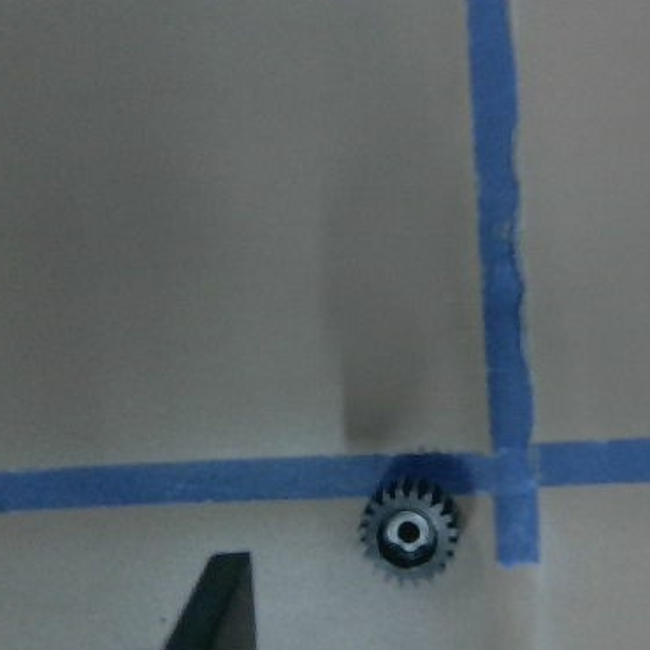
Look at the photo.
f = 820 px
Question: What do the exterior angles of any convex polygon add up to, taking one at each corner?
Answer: They always add up to 360 degrees.

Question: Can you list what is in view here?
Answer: There is a toothed gear, strips of blue tape on a plain greyish surface, and a dark object poking in at the bottom edge.

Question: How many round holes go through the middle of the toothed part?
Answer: There is one round hole in its middle.

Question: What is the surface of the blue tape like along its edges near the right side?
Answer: The edges of the upright strip look uneven and slightly wavy, as if the tape is wrinkled.

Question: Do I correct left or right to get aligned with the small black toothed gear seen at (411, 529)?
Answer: left

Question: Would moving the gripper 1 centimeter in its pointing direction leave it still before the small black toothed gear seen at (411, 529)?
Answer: yep

